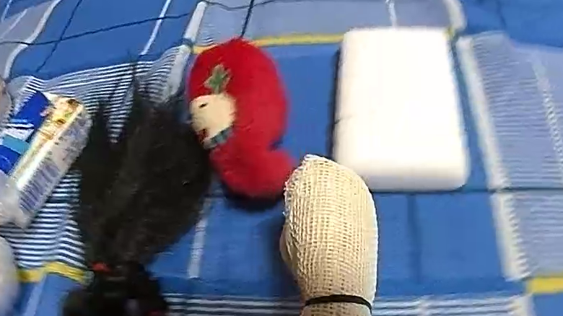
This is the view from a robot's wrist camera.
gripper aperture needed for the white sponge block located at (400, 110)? The true width of the white sponge block located at (400, 110) is 5.9 cm.
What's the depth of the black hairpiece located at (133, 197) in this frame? Along the camera's viewing axis, the black hairpiece located at (133, 197) is 17.4 cm out.
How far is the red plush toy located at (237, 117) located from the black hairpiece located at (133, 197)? Measured point to point, the red plush toy located at (237, 117) and the black hairpiece located at (133, 197) are 5.7 cm apart.
